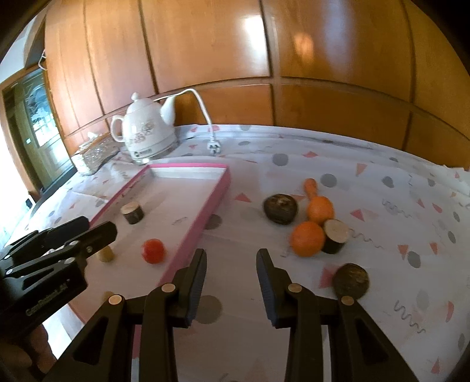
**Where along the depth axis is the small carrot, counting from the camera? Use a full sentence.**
From where the picture was taken, the small carrot is about 261 mm away.

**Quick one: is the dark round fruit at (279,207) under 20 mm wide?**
no

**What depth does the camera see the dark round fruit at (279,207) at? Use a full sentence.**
The camera sees the dark round fruit at (279,207) at a depth of 224 mm.

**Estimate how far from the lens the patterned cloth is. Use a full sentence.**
The patterned cloth sits 274 mm from the camera.

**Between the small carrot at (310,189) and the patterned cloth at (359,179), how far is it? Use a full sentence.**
Taking depth into account, the patterned cloth at (359,179) and the small carrot at (310,189) are 121 mm apart.

